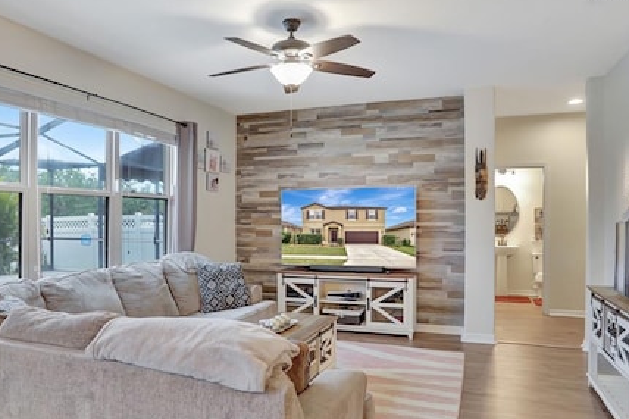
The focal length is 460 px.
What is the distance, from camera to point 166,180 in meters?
4.77

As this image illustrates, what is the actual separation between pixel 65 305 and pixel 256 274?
121 inches

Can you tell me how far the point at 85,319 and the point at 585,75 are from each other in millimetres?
4511

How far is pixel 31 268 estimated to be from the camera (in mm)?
3206

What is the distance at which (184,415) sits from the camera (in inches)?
57.1

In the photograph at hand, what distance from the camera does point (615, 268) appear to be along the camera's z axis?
390cm

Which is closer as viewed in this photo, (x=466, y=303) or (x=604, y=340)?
(x=604, y=340)

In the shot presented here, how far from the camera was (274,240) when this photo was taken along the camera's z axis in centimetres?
582

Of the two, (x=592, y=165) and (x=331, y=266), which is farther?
(x=331, y=266)

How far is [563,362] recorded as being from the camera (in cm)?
420

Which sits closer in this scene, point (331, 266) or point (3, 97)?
point (3, 97)

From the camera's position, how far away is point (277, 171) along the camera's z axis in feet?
19.0

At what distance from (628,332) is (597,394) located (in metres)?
0.93

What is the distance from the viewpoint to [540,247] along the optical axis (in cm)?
760

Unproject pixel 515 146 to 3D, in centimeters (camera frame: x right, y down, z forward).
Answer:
(267, -84, 633)

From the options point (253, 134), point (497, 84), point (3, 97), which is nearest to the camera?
point (3, 97)

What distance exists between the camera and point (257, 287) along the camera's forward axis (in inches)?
178

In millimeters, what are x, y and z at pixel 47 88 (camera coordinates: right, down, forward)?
(-1915, -864, 3229)

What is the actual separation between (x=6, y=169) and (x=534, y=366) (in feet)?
14.5

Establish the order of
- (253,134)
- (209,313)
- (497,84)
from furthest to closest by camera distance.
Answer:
(253,134), (497,84), (209,313)

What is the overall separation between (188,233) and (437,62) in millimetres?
2876

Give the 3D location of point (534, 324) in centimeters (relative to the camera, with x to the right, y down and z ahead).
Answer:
(261, 137, 566)

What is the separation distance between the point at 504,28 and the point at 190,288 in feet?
10.4
